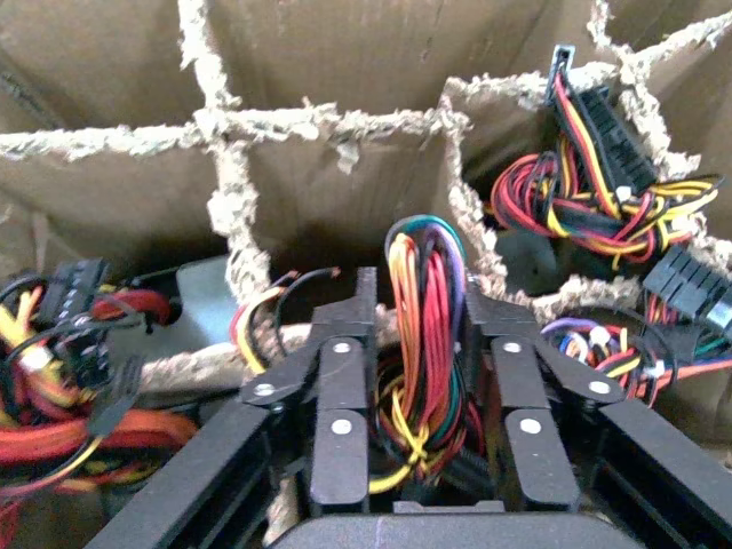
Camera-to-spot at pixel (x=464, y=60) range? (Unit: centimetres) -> About 29.1cm
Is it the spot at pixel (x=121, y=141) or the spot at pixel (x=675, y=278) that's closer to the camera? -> The spot at pixel (x=675, y=278)
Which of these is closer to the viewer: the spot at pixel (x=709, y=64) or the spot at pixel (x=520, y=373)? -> The spot at pixel (x=520, y=373)
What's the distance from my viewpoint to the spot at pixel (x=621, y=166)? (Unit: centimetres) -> About 19.2cm
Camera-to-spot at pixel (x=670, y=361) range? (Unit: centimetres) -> About 17.0cm
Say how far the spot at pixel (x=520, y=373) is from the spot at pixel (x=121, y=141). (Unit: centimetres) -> About 18.8cm
